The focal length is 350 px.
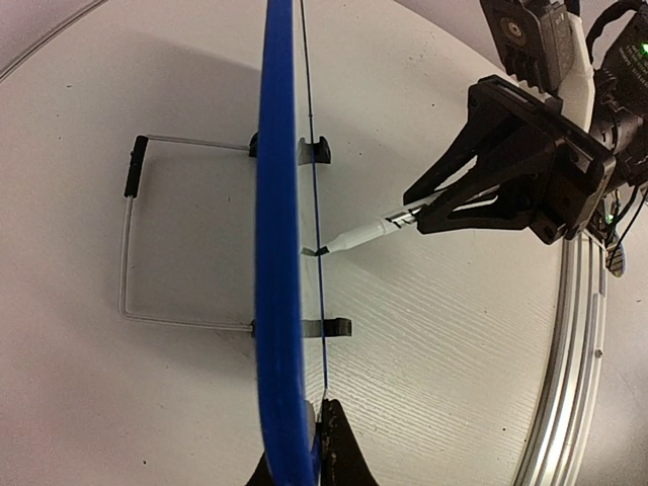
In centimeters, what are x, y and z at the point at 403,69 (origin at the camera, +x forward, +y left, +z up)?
(41.0, -11.7, 22.1)

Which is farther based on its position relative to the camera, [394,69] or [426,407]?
[394,69]

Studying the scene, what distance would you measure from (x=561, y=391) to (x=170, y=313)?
397 millimetres

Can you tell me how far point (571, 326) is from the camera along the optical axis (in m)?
0.321

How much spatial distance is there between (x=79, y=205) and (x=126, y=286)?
0.085 meters

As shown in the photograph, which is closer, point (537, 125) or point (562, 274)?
point (537, 125)

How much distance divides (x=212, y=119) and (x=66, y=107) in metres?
0.160

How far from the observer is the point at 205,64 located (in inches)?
13.01

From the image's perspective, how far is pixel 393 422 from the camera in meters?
0.245

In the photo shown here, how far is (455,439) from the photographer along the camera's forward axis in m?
0.251

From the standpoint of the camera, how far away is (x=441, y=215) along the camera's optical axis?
0.163 metres

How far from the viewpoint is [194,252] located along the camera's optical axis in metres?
0.257

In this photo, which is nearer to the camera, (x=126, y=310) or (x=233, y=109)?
(x=126, y=310)

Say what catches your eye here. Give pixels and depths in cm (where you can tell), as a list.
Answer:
- white marker pen (365, 235): 16.3 cm
- wire stand (127, 243)

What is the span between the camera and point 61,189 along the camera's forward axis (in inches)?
9.55

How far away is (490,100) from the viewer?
0.167m

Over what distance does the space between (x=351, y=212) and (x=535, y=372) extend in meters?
0.261

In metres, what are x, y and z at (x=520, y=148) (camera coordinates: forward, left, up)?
(0.146, -0.101, 0.043)
